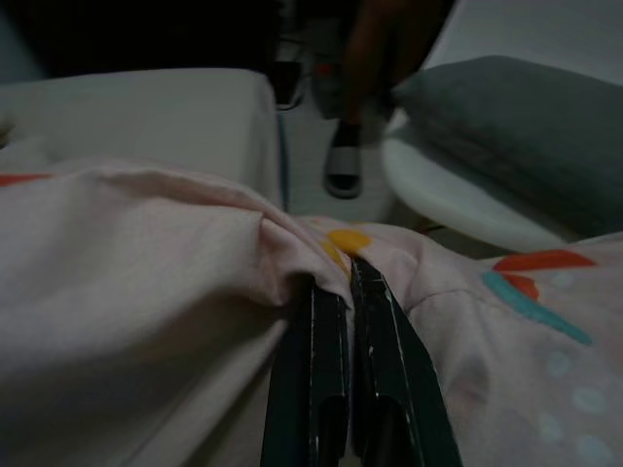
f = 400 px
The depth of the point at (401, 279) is 111 mm.
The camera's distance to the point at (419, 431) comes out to 63 mm.
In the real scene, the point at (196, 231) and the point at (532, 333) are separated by 84 mm, point to point.
